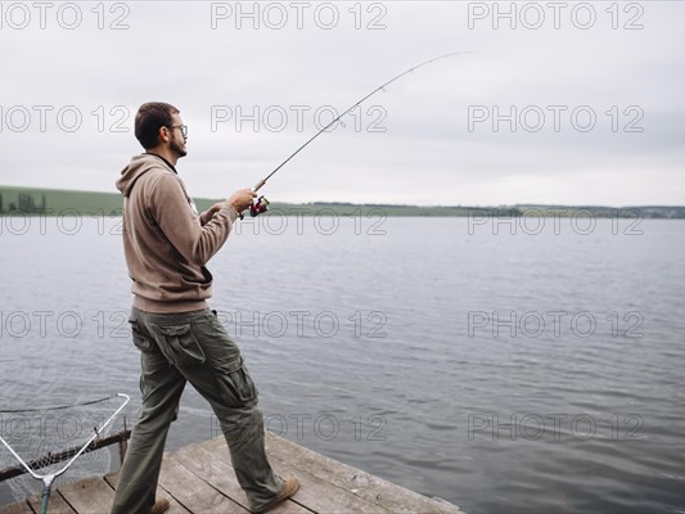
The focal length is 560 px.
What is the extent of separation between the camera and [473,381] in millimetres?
11670

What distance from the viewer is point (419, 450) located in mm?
8466

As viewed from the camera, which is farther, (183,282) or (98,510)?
(98,510)

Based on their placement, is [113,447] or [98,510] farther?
[113,447]

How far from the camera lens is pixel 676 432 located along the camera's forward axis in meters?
9.27

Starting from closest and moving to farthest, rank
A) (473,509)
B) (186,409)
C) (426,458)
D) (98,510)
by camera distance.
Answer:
(98,510)
(473,509)
(426,458)
(186,409)

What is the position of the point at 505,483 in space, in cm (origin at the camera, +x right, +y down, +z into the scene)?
(220, 306, 752)

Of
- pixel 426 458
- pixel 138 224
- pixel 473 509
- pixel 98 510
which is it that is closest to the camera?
pixel 138 224

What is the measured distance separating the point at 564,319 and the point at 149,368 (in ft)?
55.8

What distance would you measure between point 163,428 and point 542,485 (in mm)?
5886

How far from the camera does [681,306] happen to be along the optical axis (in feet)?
68.4

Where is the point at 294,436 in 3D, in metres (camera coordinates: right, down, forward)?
(-0.78, 2.92, 9.05)

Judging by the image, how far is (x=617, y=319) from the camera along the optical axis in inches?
720

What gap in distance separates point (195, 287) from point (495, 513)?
538cm

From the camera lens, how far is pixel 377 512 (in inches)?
149

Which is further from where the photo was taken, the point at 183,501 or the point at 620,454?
the point at 620,454

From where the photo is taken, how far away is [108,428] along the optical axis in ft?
23.8

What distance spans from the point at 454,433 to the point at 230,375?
21.7 ft

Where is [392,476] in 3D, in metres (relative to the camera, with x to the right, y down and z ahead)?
(0.70, 3.06, 7.77)

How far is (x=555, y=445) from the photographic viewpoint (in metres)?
8.69

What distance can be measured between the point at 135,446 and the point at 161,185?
1649 millimetres

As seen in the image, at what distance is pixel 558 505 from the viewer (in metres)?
7.01

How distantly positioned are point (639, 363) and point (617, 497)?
22.6 ft
